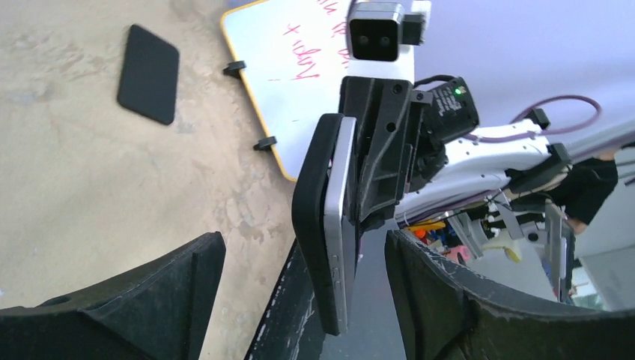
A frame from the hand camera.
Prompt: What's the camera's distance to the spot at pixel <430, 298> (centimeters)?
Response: Depth: 9.4 cm.

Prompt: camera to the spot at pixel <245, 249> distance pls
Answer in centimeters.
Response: Looks like 45.3 cm.

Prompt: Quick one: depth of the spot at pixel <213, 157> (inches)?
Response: Roughly 18.7 in from the viewpoint.

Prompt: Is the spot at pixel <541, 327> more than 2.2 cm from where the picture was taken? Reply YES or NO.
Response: YES

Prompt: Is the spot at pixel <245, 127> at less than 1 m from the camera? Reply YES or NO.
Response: YES

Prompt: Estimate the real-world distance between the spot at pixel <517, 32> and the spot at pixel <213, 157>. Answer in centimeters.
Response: Around 61.2 cm, point to point.

